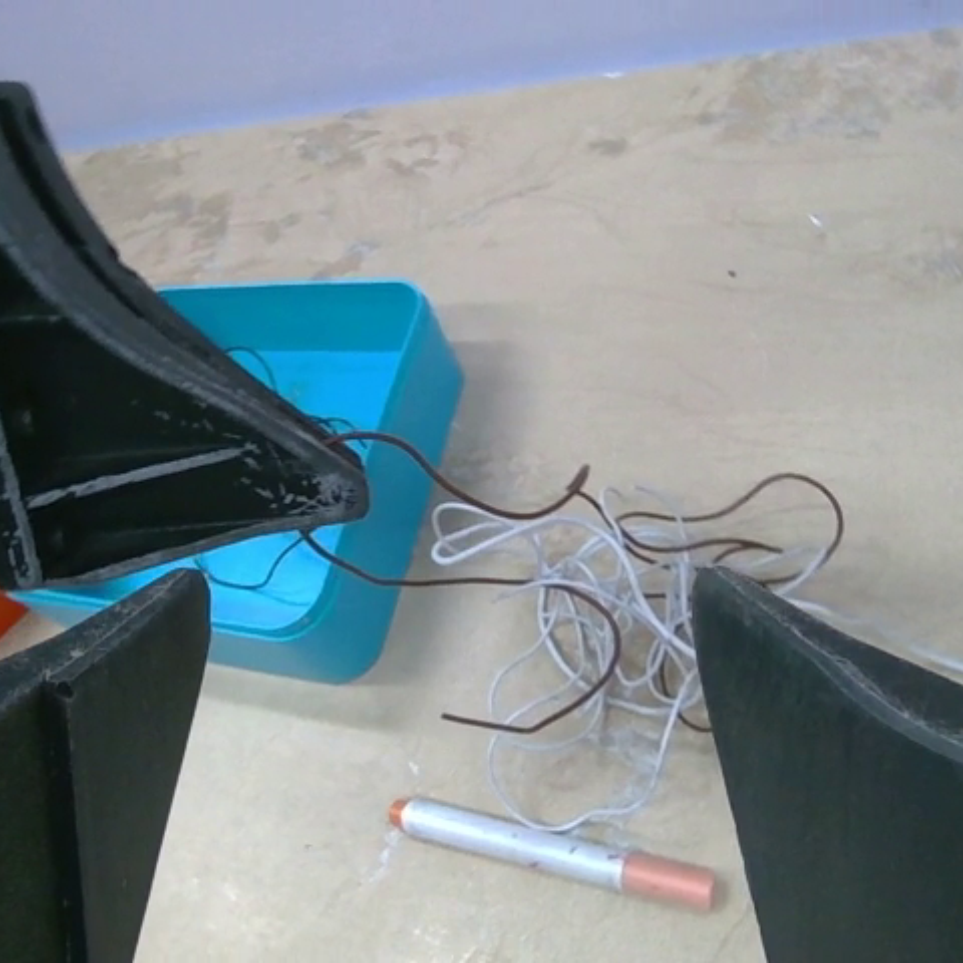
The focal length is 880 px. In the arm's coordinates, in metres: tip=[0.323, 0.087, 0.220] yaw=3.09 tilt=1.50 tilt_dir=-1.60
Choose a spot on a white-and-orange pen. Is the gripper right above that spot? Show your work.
White-and-orange pen: at (620, 871)
Going straight down, the gripper lands at: (634, 847)
Offset right in the picture ≈ -0.006 m
Offset up in the picture ≈ -0.008 m
Picture right, in the arm's axes = (cos(yaw), sin(yaw)) = (cos(3.09), sin(3.09)) = (-0.999, 0.052)
Picture up, in the arm's axes = (-sin(yaw), cos(yaw)) = (-0.052, -0.999)
Move = offset right × picture right + offset up × picture up = -0.006 × (-0.999, 0.052) + (-0.008) × (-0.052, -0.999) = (0.006, 0.008) m
Goal = tip + move = (0.323, 0.087) + (0.006, 0.008) = (0.329, 0.095) m
Distance to move = √(0.006² + 0.008²) = 0.010 m
Lined up (within 0.02 m)? 0.010 < 0.02, so yes
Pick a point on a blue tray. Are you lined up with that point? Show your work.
Blue tray: at (338, 342)
Going straight down, the gripper lands at: (634, 847)
Offset right in the picture ≈ -0.127 m
Offset up in the picture ≈ 0.269 m
Picture right, in the arm's axes = (cos(yaw), sin(yaw)) = (cos(3.09), sin(3.09)) = (-0.999, 0.052)
Picture up, in the arm's axes = (-sin(yaw), cos(yaw)) = (-0.052, -0.999)
Move = offset right × picture right + offset up × picture up = -0.127 × (-0.999, 0.052) + 0.269 × (-0.052, -0.999) = (0.113, -0.275) m
Goal = tip + move = (0.323, 0.087) + (0.113, -0.275) = (0.436, -0.188) m
Distance to move = √(0.113² + (-0.275)²) = 0.297 m
Lined up (within 0.02 m)? 0.297 ≥ 0.02, so no
